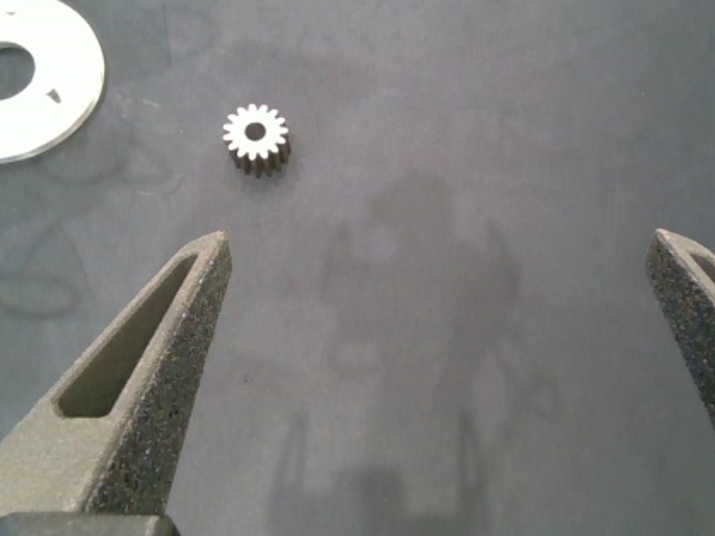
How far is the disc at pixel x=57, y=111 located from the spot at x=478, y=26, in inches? Around 12.5 inches.
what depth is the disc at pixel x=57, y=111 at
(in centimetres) Around 39.6 centimetres.
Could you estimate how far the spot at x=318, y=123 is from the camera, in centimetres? Depth: 40.6 centimetres.
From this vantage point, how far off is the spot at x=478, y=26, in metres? Close to 0.434 metres.
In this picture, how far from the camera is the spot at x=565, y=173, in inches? Approximately 15.6 inches.
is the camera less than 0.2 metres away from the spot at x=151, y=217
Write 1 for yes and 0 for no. 0
